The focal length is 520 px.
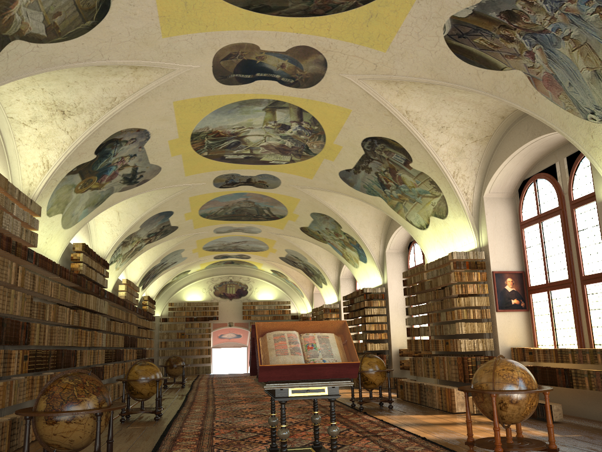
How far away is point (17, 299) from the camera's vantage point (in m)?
10.2

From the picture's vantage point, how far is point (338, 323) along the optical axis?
7044 millimetres

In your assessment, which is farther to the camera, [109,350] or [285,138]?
[109,350]

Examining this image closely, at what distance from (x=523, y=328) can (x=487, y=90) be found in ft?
19.9

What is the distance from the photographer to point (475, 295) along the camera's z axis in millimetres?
13161

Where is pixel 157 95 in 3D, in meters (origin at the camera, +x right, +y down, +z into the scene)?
(-3.14, -3.08, 11.40)

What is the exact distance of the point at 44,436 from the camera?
6.12m

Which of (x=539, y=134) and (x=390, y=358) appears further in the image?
(x=390, y=358)

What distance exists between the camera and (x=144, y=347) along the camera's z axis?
94.3 ft

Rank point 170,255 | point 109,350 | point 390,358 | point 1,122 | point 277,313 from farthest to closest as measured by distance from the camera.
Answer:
1. point 277,313
2. point 170,255
3. point 390,358
4. point 109,350
5. point 1,122

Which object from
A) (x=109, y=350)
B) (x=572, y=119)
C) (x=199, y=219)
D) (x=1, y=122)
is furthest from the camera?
(x=199, y=219)

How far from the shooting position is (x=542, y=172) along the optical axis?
40.6ft

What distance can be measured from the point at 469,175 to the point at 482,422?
5953 millimetres

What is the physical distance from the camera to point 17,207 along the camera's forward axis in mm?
10238

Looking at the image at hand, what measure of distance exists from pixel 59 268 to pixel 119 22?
6846mm

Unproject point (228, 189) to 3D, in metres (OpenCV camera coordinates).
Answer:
(-2.71, -1.76, 19.48)

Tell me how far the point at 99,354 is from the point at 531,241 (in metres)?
13.9

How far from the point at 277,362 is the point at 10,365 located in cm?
636

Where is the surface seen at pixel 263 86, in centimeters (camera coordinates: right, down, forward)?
(-86, -344, 1195)

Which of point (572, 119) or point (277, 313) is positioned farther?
point (277, 313)

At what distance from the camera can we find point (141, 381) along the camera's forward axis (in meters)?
12.5

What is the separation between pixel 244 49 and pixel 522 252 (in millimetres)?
8370

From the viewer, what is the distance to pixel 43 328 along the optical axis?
11.9 m
